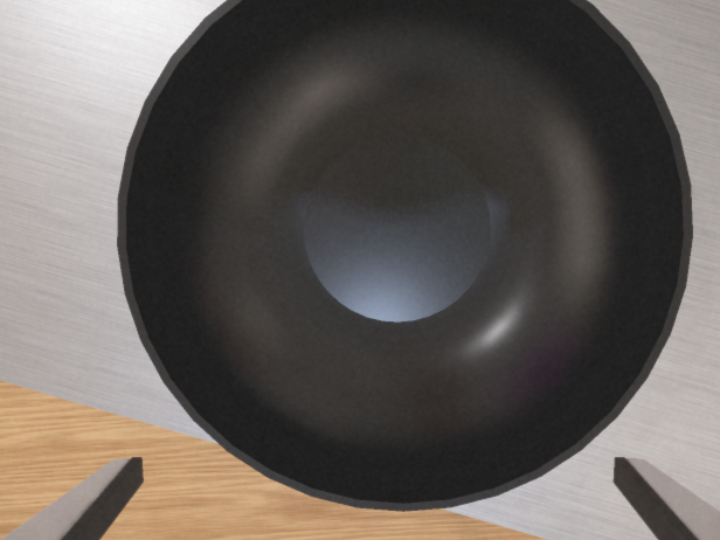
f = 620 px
**Question:** How far is the spot at (255, 94) located from the bowl at pixel (405, 235) in centimeters? Digits only.
**Answer:** 8.0

**Question:** what depth is the spot at (244, 472) at
(in centimeters) Digits only.
**Answer:** 27.4

**Question:** Looking at this photo, what's the depth of the bowl at pixel (405, 235) in centimeters? Digits only.
**Answer:** 25.2

**Question:** Which is nearest the camera out of the spot at (185, 119) and the spot at (305, 184)?
**Answer:** spot at (185, 119)

**Question:** Taking depth into account, what's the distance between the spot at (185, 119) and the spot at (244, 472) in centimeters? Digits only.
**Answer:** 15.3

